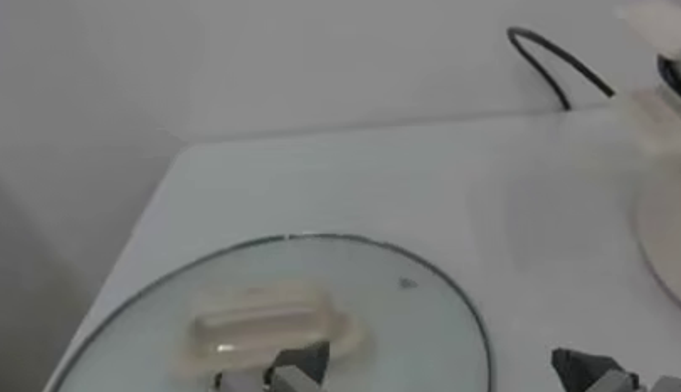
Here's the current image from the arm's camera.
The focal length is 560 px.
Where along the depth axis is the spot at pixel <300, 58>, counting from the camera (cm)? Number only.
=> 61.0
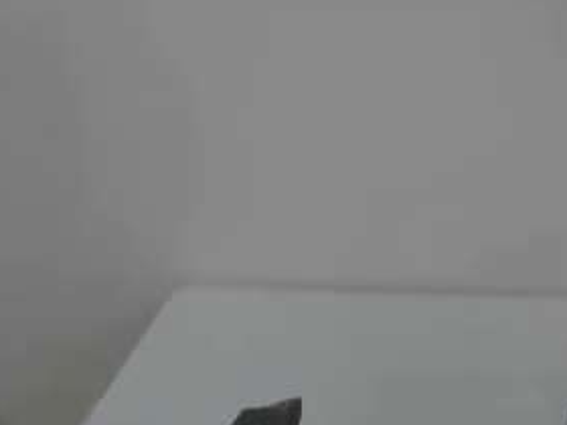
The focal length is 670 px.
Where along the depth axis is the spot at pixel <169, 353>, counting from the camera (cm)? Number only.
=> 51.6
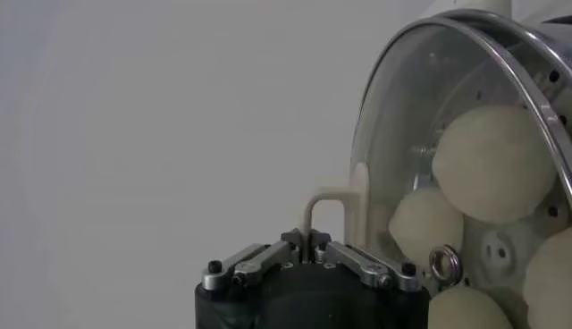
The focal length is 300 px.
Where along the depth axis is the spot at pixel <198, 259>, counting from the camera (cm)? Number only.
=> 48.2
